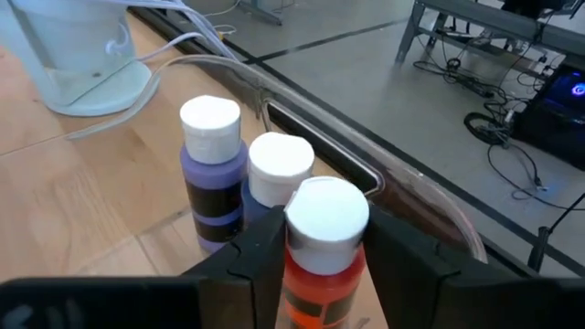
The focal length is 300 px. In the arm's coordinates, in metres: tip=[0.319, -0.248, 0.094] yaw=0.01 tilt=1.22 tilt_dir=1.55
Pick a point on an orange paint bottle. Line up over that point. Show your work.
Orange paint bottle: pixel (325, 228)
Spot straight below the gripper: (323, 217)
Gap right in the image ~ -0.001 m
Gap up in the image ~ -0.014 m
Image right, in the arm's axes = (cos(yaw), sin(yaw)) = (cos(0.01), sin(0.01)) = (1.000, 0.010)
Image up, in the arm's axes = (-sin(yaw), cos(yaw)) = (-0.010, 1.000)
Move = gap right * image right + gap up * image up = -0.001 * (1.000, 0.010) + (-0.014) * (-0.010, 1.000) = (-0.001, -0.014) m
Target = tip + move = (0.319, -0.248) + (-0.001, -0.014) = (0.318, -0.262) m
Distance to move = sqrt((-0.001)**2 + (-0.014)**2) = 0.014 m
Lined up before the move (within 0.02 m)? 0.014 < 0.02, so yes
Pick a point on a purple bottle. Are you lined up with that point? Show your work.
Purple bottle: pixel (212, 174)
Spot straight below the gripper: (323, 217)
Gap right in the image ~ -0.046 m
Gap up in the image ~ 0.027 m
Image right, in the arm's axes = (cos(yaw), sin(yaw)) = (cos(0.01), sin(0.01)) = (1.000, 0.010)
Image up, in the arm's axes = (-sin(yaw), cos(yaw)) = (-0.010, 1.000)
Move = gap right * image right + gap up * image up = -0.046 * (1.000, 0.010) + 0.027 * (-0.010, 1.000) = (-0.046, 0.027) m
Target = tip + move = (0.319, -0.248) + (-0.046, 0.027) = (0.273, -0.221) m
Distance to move = sqrt((-0.046)**2 + 0.027**2) = 0.053 m
Lined up (within 0.02 m)? 0.053 >= 0.02, so no
